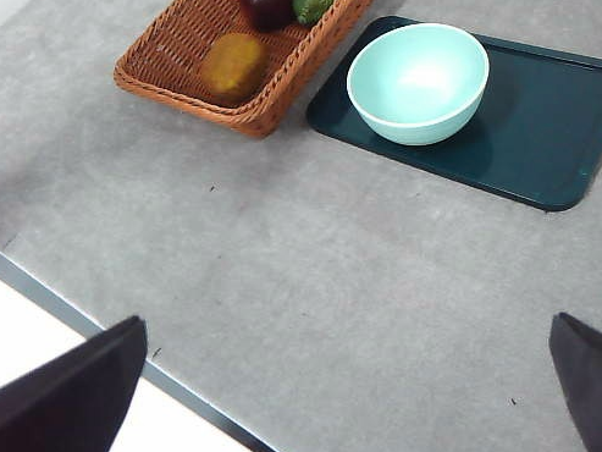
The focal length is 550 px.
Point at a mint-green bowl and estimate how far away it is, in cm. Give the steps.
Location: (418, 81)
Edge pixels: (364, 120), (480, 43)
Apparent size = sqrt((480 - 364)^2 + (120 - 43)^2) = 139 px
Actual size: about 11.8 cm
Depth = focal length * actual size / apparent size = 550 * 11.8 / 139 = 46.7 cm
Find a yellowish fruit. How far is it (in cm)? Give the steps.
Location: (235, 65)
Edge pixels: (215, 96), (255, 35)
Apparent size = sqrt((255 - 215)^2 + (96 - 35)^2) = 73 px
Actual size: about 7.3 cm
Depth = focal length * actual size / apparent size = 550 * 7.3 / 73 = 55.0 cm
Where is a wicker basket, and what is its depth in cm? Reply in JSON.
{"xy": [181, 37], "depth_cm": 59.8}
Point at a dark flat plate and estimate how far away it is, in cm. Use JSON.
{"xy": [558, 128], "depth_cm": 46.8}
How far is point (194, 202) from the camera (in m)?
0.519
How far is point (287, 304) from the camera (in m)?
0.439
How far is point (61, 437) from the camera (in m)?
0.093
